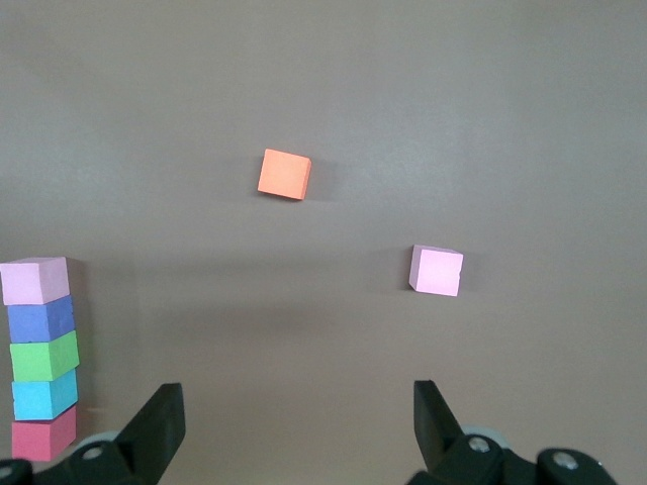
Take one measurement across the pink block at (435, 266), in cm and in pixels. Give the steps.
Physical size ~ 6.4 cm
Edges: (432, 293), (438, 249)
Size in pixels = sqrt((438 - 432)**2 + (293 - 249)**2) = 44 px
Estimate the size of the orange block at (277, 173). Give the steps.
Physical size ~ 6.9 cm
Edges: (260, 170), (308, 179)
Size in pixels = sqrt((308 - 260)**2 + (179 - 170)**2) = 49 px
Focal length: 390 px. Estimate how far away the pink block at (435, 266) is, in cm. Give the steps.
Distance = focal length * physical size / size in pixels = 390 * 6.4 / 44 = 56.7 cm
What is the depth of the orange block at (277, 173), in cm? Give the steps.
Distance = focal length * physical size / size in pixels = 390 * 6.9 / 49 = 54.9 cm
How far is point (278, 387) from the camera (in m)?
0.642
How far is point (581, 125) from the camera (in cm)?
58.4
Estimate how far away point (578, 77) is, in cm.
57.7
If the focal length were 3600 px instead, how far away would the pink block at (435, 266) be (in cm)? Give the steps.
Distance = focal length * physical size / size in pixels = 3600 * 6.4 / 44 = 523.6 cm
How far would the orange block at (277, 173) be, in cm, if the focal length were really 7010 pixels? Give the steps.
Distance = focal length * physical size / size in pixels = 7010 * 6.9 / 49 = 987.1 cm
